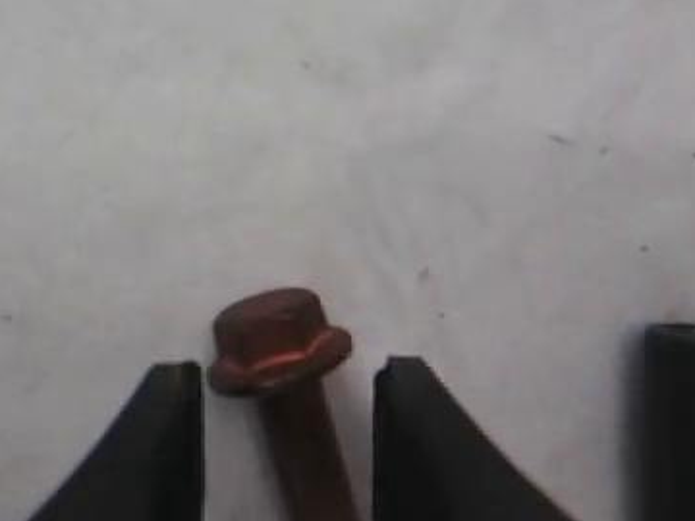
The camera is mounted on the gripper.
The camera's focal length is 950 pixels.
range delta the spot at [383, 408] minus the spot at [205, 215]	-0.024 m
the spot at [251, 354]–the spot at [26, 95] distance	0.049 m
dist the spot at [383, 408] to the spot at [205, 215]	0.042 m
